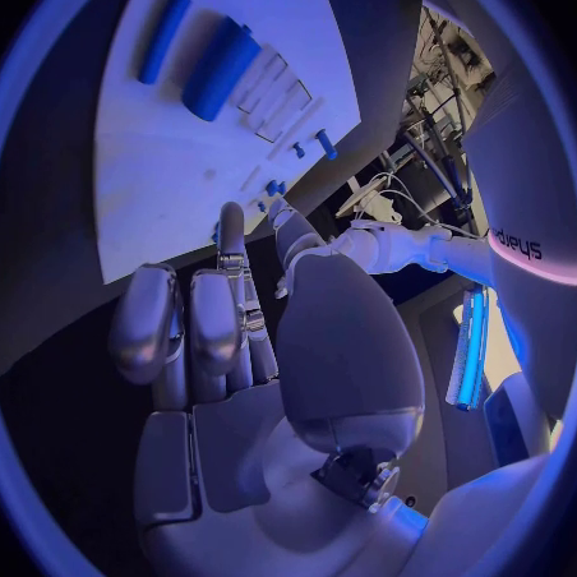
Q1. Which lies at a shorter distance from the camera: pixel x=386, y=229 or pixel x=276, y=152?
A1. pixel x=276, y=152

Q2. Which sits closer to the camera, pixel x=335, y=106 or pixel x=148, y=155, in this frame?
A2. pixel x=148, y=155

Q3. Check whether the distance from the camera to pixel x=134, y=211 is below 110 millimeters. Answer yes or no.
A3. no

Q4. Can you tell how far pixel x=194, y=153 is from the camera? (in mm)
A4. 144 millimeters

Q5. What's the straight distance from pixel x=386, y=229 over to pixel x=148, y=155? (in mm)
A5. 458 millimeters

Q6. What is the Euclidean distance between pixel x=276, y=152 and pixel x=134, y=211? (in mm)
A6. 207 millimeters

